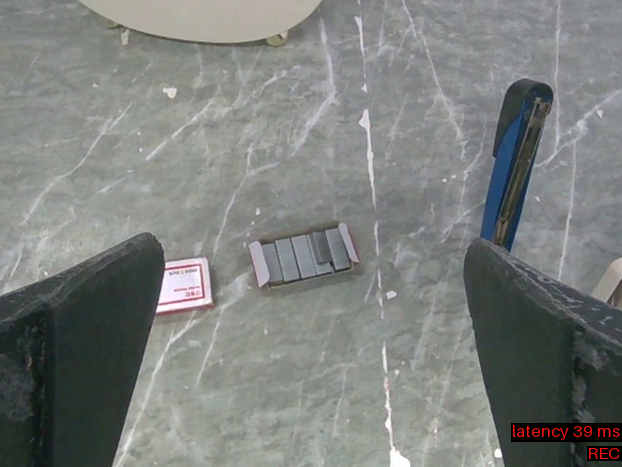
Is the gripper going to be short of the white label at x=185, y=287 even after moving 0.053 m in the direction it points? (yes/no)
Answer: yes
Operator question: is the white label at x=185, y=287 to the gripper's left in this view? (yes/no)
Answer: yes
